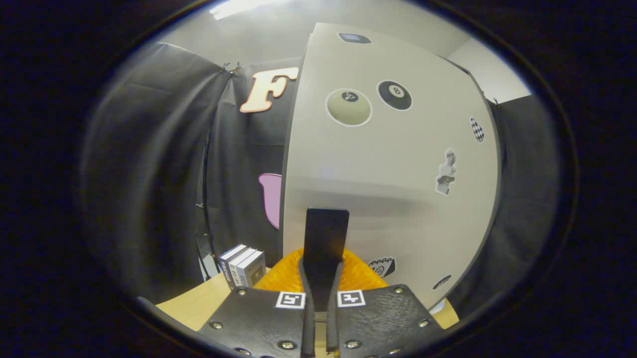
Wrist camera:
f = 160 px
The distance between the lens and the surface at <403, 204> is 6.1 in.
From the viewpoint of this photo, the surface at <292, 273> is 3.7 in away.
Relative to the surface at <379, 114>, the surface at <204, 270> is further back by 19.8 in.
The surface at <244, 191> appears at a camera distance of 27.9 in.
